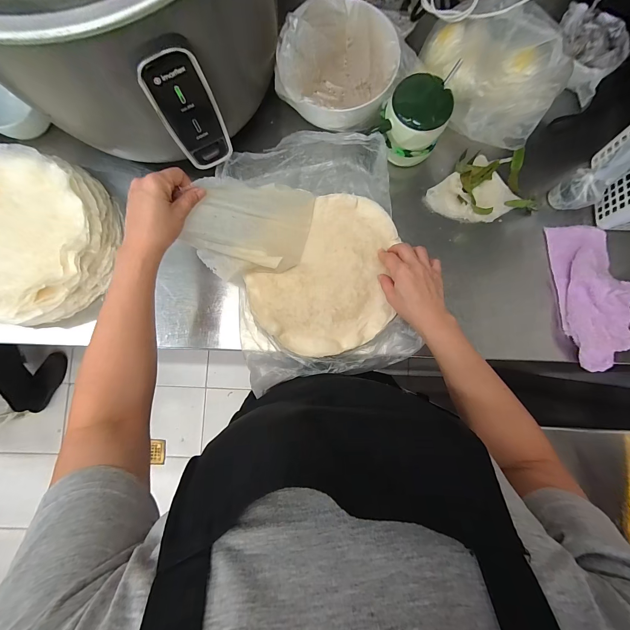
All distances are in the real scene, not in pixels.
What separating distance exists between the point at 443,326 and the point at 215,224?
13.43 inches

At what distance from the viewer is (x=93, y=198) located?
445mm

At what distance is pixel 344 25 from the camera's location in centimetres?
44.7

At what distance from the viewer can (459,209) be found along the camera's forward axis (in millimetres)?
476

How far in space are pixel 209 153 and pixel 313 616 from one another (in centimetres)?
50.5

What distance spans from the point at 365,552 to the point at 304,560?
0.114 feet

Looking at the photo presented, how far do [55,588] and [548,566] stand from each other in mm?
273

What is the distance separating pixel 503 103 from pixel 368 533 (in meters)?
0.559

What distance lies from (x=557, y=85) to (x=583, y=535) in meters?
0.520

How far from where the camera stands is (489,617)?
0.138m

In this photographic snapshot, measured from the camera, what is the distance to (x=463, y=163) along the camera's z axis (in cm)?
47.4

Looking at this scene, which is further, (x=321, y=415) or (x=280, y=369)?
(x=280, y=369)

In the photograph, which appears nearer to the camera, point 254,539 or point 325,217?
point 254,539

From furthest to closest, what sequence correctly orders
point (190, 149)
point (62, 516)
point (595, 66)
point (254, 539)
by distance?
point (595, 66) → point (190, 149) → point (62, 516) → point (254, 539)

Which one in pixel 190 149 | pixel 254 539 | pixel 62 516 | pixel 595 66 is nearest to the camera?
pixel 254 539

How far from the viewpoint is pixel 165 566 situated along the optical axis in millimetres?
157

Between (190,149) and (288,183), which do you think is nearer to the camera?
(190,149)

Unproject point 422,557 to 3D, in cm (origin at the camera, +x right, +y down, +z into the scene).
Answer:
(6.0, 13.5, 15.8)

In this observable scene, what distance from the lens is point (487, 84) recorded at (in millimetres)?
412

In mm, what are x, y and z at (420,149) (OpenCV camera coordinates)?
(166, -259, 446)

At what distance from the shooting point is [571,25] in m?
0.446

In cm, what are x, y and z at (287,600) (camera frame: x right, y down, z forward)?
(-1.4, 14.2, 14.2)

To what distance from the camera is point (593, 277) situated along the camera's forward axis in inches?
16.87
